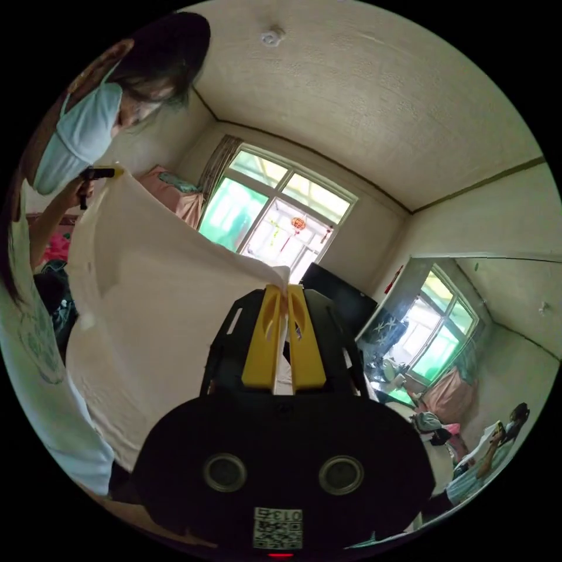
How far away does the surface at (351,245) sit from the point where this was shot in m?

2.09

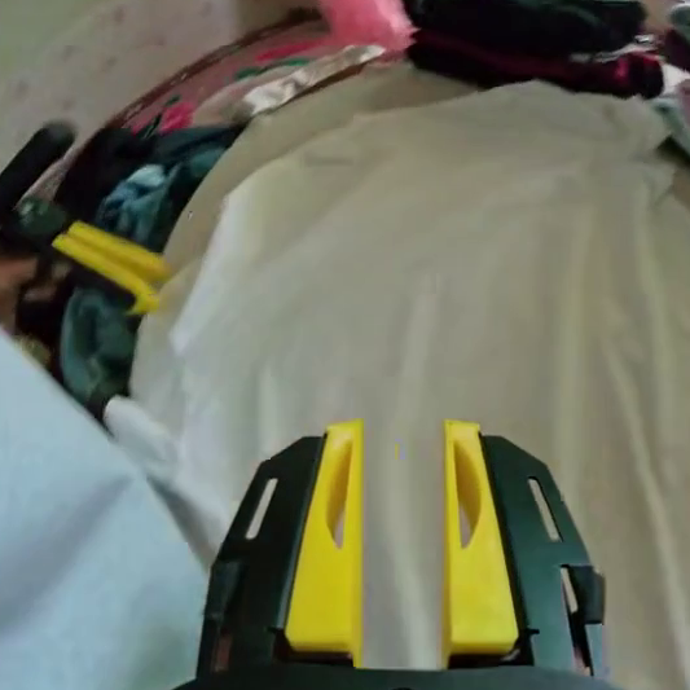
How far away does the surface at (259,325) sit from the point where this was shot in m?

0.36

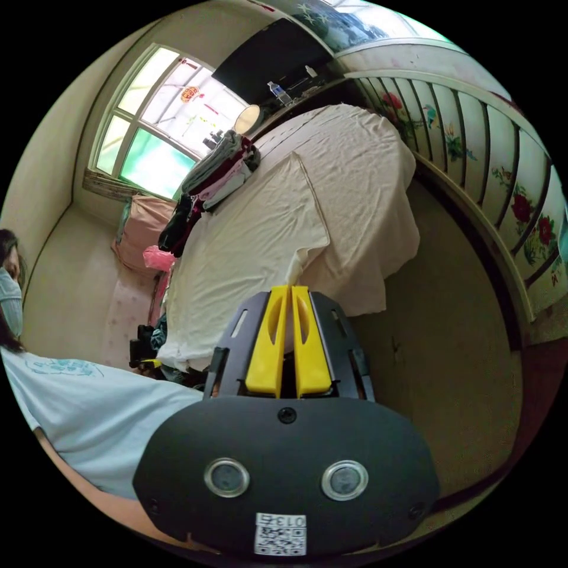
How far away does the surface at (216,325) sit from the point where this was shot in m?

0.44

